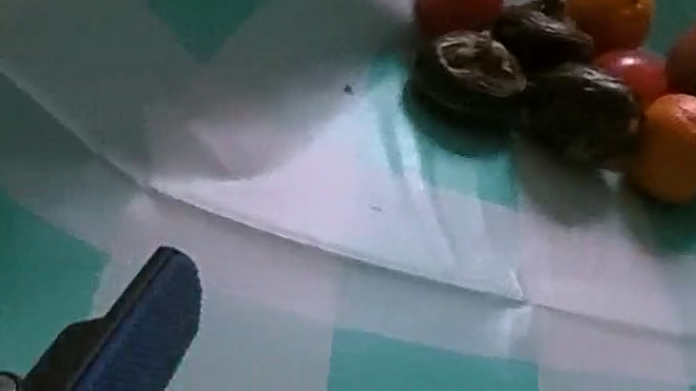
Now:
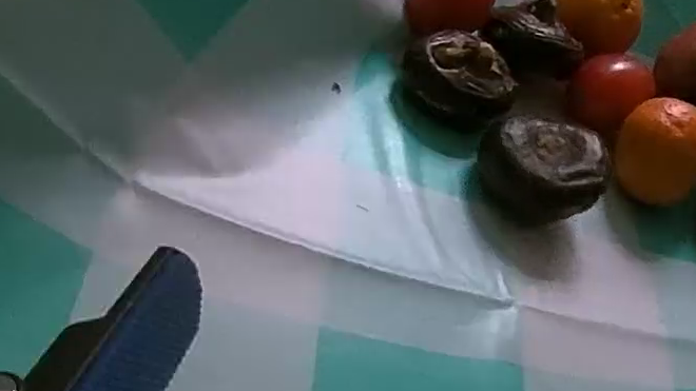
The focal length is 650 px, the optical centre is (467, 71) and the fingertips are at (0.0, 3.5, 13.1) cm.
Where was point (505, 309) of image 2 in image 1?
[519, 307]
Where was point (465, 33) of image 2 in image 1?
[476, 33]
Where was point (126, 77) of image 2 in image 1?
[138, 83]
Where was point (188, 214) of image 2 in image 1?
[202, 217]
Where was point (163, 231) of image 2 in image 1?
[175, 234]
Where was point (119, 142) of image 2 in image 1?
[134, 148]
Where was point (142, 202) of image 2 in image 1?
[157, 207]
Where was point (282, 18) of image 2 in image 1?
[293, 22]
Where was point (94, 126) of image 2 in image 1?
[108, 133]
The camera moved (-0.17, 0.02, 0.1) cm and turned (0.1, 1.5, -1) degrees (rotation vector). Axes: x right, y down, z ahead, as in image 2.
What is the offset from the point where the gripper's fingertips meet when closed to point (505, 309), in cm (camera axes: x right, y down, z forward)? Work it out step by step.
Match in image 1: (519, 307)
Lens distortion: small
Without the rotation = (519, 307) rotated by (-0.1, -1.5, 1) degrees = (498, 309)
Shift in x = 498 - 505 = -7 px, too small to triangulate
Depth: about 17.6 cm
Right of the camera: about 1.1 cm
Down from the camera: about 6.8 cm
From the fingertips = (right, down, depth) - fingertips = (1.1, 6.8, 17.6) - (0.0, 3.5, 13.1) = (1.1, 3.3, 4.5) cm
Between the fingers? no
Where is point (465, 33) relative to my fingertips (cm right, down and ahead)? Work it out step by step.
Match in image 1: (476, 33)
Lens distortion: small
Without the rotation = (476, 33) rotated by (-0.1, -1.5, 1) degrees = (460, 34)
Shift in x = 460 - 465 = -5 px, too small to triangulate
Depth: about 23.1 cm
Right of the camera = (x - centre x) * depth / focal length = (465 - 467) * 23.1 / 650 = -0.1 cm
Down from the camera = (y - centre y) * depth / focal length = (33 - 71) * 23.1 / 650 = -1.4 cm
From the fingertips = (right, down, depth) - fingertips = (-0.1, -1.4, 23.1) - (0.0, 3.5, 13.1) = (-0.1, -4.9, 10.0) cm
Between the fingers? no
